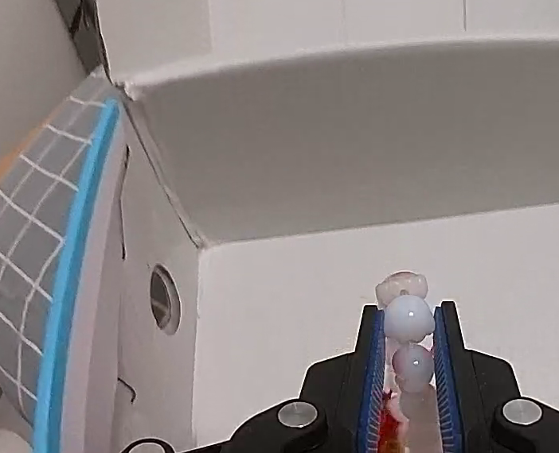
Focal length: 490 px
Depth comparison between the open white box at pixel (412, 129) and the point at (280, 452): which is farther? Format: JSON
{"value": "open white box at pixel (412, 129)"}
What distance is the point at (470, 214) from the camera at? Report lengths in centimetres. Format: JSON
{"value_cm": 27.4}
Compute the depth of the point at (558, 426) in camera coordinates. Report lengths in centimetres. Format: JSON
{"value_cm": 6.7}
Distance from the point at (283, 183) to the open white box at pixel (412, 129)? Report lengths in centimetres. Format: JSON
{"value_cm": 7.2}
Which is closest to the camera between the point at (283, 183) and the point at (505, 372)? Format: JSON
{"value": "point at (505, 372)"}
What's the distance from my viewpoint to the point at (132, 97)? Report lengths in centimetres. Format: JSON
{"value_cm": 20.5}
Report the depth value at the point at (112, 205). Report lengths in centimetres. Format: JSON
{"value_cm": 18.9}
